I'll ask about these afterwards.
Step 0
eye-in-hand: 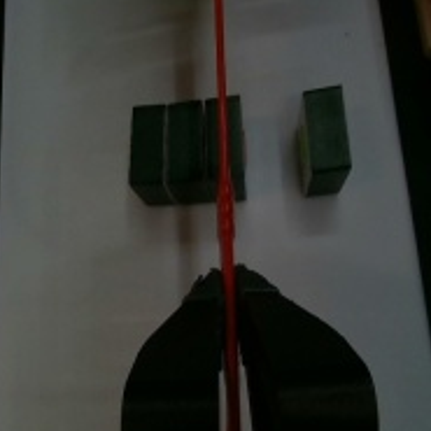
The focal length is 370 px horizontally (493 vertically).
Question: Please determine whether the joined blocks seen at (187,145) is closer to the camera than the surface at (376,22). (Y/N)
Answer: Y

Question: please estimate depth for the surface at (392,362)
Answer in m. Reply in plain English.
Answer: Depth: 0.212 m.

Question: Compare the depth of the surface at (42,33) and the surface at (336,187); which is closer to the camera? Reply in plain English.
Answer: The surface at (336,187), it seems.

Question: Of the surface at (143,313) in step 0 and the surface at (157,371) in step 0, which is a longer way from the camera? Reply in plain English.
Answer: The surface at (143,313) in step 0 sits farther back.

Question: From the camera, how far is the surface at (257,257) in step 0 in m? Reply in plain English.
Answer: That's 0.233 m.

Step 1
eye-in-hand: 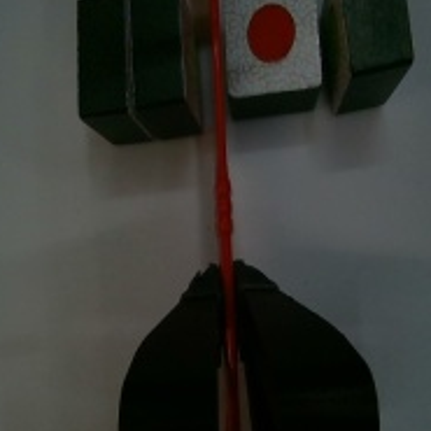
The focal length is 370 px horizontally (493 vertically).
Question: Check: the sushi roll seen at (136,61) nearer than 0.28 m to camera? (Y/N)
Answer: Y

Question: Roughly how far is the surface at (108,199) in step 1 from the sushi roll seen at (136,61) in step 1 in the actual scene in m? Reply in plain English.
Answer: Somewhere around 0.056 m.

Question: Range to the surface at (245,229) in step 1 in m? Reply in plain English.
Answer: Its depth is about 0.162 m.

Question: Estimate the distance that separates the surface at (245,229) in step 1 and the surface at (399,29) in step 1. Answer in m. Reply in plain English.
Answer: Close to 0.080 m.

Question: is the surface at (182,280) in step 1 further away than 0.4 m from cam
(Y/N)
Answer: N

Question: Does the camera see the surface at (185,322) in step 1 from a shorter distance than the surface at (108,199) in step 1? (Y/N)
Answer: Y

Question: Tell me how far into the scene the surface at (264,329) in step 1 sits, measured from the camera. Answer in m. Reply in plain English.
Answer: Depth: 0.090 m.

